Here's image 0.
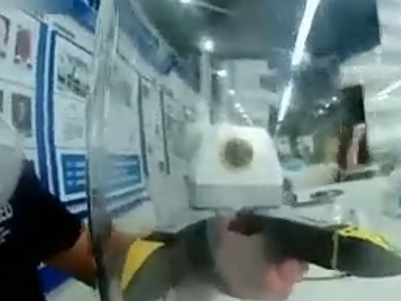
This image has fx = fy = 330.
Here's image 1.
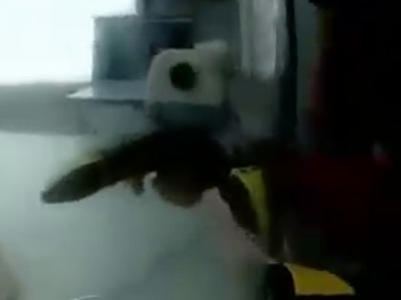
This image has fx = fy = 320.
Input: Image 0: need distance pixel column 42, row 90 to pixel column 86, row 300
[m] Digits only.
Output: 1.25
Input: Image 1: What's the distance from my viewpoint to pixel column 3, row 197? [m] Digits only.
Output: 0.40
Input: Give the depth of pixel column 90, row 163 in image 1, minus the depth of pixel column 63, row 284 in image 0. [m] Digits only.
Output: -1.45
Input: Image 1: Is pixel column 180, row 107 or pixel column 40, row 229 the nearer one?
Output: pixel column 180, row 107
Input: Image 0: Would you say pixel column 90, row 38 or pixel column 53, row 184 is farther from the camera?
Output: pixel column 90, row 38
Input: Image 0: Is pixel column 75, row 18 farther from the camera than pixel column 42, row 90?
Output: yes
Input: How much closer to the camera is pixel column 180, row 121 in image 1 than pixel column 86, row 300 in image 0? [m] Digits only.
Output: 1.55
